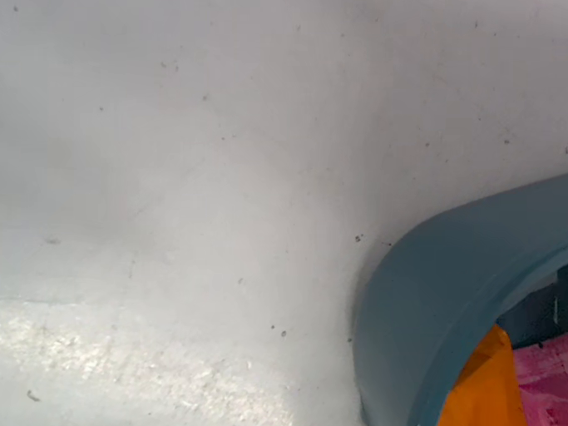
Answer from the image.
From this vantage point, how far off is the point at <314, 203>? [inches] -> approx. 6.5 inches
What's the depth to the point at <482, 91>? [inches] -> approx. 6.8 inches
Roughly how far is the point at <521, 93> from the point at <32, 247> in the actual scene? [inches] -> approx. 5.9 inches
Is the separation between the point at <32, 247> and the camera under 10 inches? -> yes
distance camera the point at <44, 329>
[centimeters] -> approx. 15.2 centimeters
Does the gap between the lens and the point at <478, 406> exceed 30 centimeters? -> no
